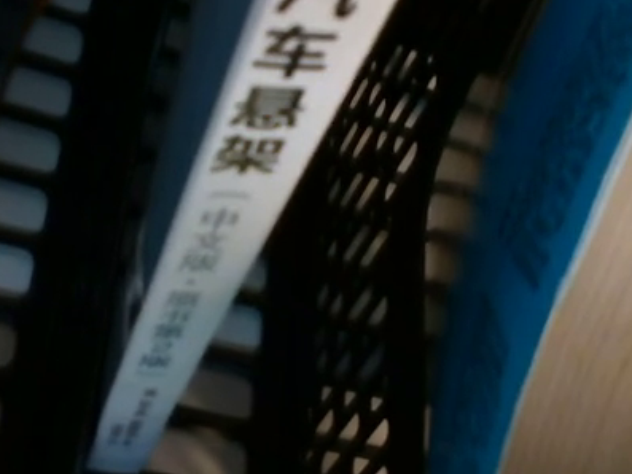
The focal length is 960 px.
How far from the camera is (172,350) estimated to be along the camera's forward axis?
160 millimetres

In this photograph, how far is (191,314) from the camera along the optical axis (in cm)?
14.7

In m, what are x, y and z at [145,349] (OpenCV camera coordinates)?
(-0.028, 0.019, 0.159)

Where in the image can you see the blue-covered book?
(548, 220)

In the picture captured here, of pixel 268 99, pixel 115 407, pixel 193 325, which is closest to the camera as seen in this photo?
pixel 268 99

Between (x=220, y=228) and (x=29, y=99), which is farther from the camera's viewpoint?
(x=29, y=99)

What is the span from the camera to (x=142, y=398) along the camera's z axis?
18.0 cm

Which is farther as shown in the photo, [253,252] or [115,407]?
[115,407]

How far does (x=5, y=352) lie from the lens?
28.9 cm

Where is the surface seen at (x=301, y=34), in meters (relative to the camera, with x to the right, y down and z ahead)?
(-0.001, -0.019, 0.092)

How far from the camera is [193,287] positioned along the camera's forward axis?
0.138 meters

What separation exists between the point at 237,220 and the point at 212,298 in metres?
0.025

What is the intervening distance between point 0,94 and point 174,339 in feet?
0.643

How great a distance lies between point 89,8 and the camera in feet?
1.145

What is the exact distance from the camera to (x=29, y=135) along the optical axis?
324 mm

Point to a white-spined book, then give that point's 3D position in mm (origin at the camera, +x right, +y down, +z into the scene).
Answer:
[242,174], at (-9, -7, 113)

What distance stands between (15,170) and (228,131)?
0.231m

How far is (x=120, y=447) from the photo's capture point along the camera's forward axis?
0.203m

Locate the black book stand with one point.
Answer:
(331, 379)

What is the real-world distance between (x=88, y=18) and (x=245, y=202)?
25.1 centimetres
